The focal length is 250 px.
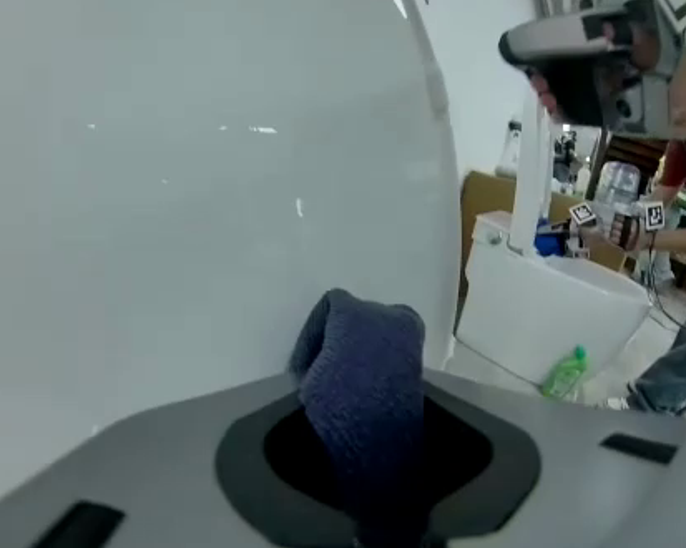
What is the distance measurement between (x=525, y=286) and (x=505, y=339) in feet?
0.73

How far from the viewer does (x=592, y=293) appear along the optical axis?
54.0 centimetres

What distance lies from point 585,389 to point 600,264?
0.52 meters

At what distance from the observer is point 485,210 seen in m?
1.05

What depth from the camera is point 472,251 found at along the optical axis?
80.3 centimetres

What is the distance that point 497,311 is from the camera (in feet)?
2.60

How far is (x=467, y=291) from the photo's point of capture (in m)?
0.87

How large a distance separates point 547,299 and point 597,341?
0.22 m

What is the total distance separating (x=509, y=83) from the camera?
1.17 metres

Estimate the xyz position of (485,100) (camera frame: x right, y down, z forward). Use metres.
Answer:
(0.717, -0.880, 0.971)

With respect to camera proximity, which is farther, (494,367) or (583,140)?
(583,140)

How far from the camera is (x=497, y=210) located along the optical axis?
1.01m

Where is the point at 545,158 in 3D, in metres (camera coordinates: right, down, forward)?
(0.630, -0.352, 0.584)

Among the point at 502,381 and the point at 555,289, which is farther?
the point at 502,381

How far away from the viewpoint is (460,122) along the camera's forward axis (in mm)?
854

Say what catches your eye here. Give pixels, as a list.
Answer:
- dark-blue cloth [356, 367]
- raised toilet lid [137, 158]

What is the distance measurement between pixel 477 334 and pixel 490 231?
409 millimetres
